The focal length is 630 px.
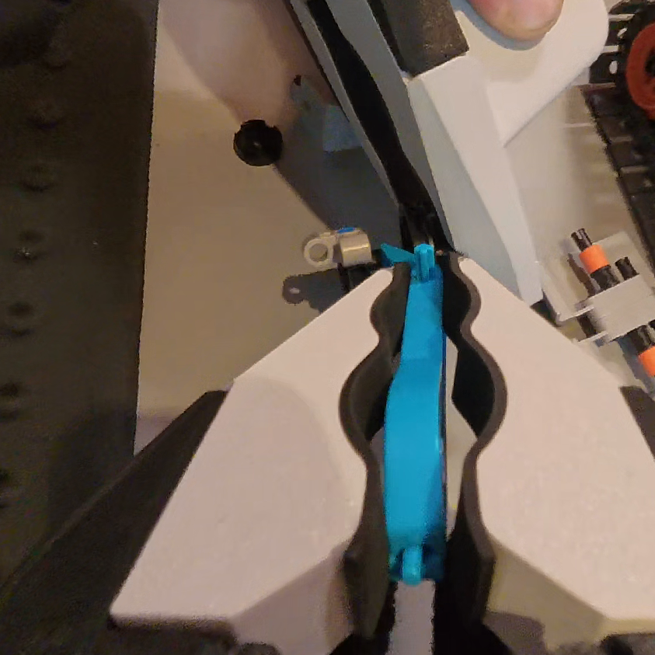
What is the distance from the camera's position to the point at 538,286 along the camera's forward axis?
15.2 centimetres

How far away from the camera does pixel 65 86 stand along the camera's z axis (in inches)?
8.01

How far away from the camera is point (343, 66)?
0.174 m

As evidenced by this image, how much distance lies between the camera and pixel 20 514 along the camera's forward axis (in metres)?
0.160

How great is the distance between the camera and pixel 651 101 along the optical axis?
221mm

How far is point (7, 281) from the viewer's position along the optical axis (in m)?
0.180

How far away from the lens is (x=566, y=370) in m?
0.093
